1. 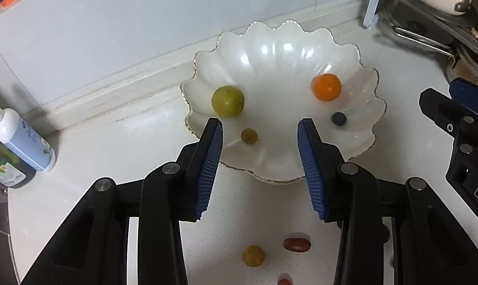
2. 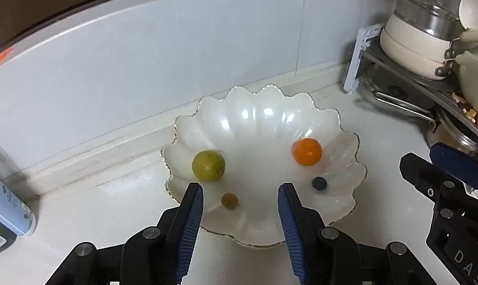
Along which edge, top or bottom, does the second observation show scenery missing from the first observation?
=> Top.
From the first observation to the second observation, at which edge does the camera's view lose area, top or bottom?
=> Bottom.
